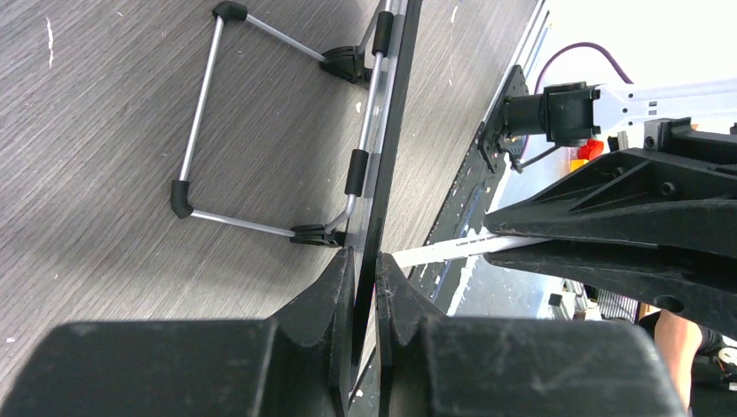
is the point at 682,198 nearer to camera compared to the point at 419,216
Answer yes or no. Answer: Yes.
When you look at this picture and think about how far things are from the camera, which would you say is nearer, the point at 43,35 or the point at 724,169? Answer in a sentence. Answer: The closer one is the point at 724,169.
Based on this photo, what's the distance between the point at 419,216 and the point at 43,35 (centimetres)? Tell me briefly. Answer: roughly 37.5 cm
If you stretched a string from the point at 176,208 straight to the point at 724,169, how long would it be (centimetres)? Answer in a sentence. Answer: They're about 28.8 cm apart.
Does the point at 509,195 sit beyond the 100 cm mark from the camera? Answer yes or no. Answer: No.
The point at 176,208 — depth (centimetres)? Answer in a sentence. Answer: It's about 25.6 cm away.
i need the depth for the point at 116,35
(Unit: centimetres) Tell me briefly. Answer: Roughly 22.7 cm.
